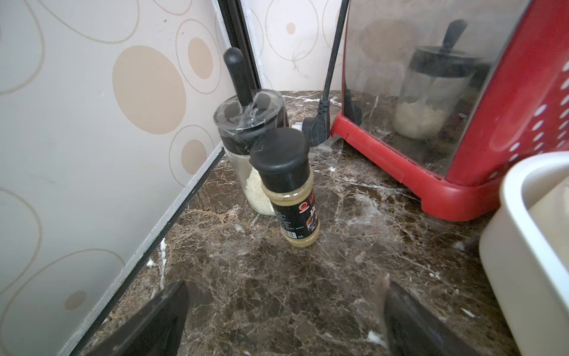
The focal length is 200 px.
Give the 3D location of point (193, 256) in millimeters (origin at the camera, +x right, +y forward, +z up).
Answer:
(-95, 212, -79)

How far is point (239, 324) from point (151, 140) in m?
0.247

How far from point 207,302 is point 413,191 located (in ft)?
0.675

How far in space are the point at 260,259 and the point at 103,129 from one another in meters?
0.223

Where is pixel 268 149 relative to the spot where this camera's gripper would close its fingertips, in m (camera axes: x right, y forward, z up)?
(-0.009, 0.038, 0.068)

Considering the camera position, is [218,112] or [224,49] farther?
[224,49]

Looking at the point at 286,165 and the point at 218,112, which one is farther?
the point at 218,112

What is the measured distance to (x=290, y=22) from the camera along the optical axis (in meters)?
0.371

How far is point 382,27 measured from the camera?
167mm

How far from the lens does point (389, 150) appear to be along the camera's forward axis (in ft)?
0.640

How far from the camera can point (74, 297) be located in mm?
221

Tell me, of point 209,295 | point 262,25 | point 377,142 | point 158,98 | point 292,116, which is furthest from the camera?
point 262,25

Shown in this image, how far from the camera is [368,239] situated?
0.623ft

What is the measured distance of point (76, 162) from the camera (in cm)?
20.8

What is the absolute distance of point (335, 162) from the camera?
26.4 centimetres

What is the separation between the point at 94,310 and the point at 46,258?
0.284ft

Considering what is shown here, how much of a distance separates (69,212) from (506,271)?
14.67 inches

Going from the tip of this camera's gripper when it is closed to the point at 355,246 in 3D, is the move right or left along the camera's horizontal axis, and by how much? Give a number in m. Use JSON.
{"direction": "right", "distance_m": 0.069}

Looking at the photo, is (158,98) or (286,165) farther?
(158,98)

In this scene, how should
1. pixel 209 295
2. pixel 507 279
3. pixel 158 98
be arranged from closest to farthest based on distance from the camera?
1. pixel 507 279
2. pixel 209 295
3. pixel 158 98

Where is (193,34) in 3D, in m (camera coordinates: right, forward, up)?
(-0.144, 0.323, 0.217)

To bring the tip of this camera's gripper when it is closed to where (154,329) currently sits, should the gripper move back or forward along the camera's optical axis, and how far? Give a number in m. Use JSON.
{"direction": "back", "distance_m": 0.022}

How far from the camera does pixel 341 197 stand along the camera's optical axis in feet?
0.739

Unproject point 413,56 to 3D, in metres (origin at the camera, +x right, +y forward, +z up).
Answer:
(0.100, 0.152, 0.087)

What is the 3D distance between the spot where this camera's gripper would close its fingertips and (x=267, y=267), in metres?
0.101

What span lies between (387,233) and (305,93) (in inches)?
12.06

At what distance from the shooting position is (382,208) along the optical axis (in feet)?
0.681
